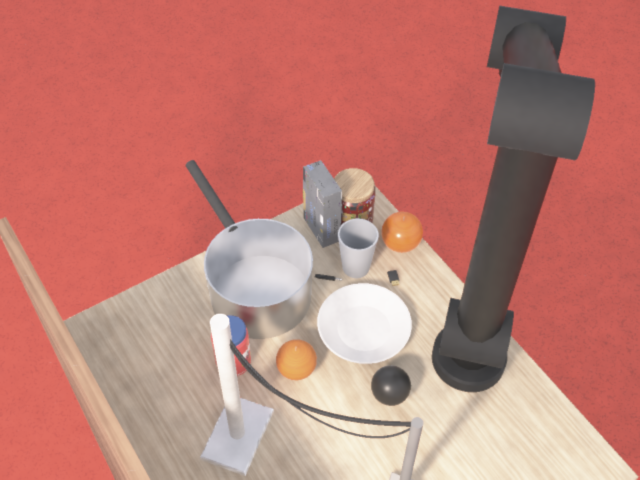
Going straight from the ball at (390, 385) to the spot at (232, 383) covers 0.30 m.
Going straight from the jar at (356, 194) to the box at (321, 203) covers 0.08 m.
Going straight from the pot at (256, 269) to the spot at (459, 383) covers 0.46 m.
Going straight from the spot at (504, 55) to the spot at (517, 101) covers 0.32 m.
